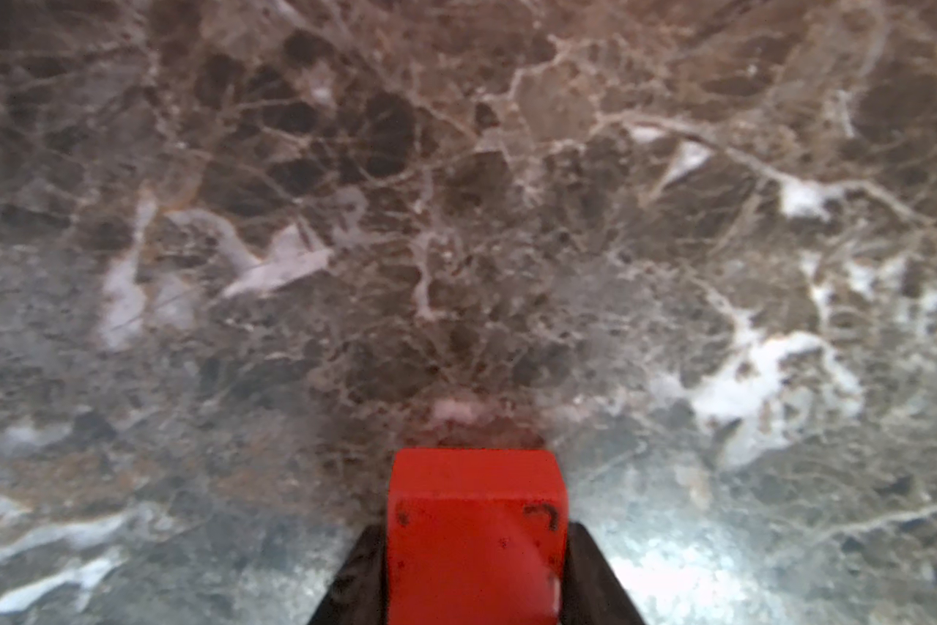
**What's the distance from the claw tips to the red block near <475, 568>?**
~14 millimetres

